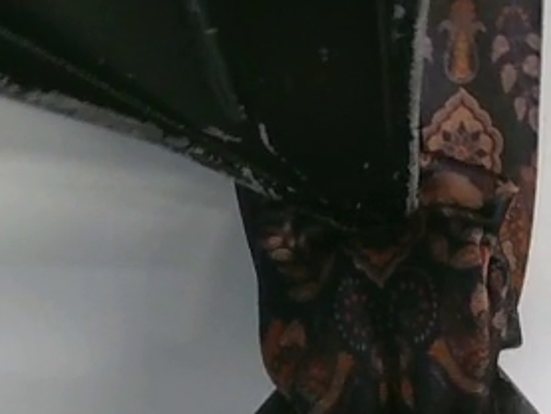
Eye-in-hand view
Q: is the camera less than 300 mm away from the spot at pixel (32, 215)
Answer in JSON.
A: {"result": true}
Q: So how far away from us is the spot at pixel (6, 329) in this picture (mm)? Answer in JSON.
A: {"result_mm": 162}
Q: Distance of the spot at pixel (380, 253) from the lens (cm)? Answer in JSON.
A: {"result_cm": 11.7}
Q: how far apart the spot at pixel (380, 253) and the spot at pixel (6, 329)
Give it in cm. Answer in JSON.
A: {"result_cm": 8.3}
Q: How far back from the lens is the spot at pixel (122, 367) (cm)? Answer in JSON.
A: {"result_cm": 16.0}
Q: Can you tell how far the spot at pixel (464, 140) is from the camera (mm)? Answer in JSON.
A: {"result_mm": 123}
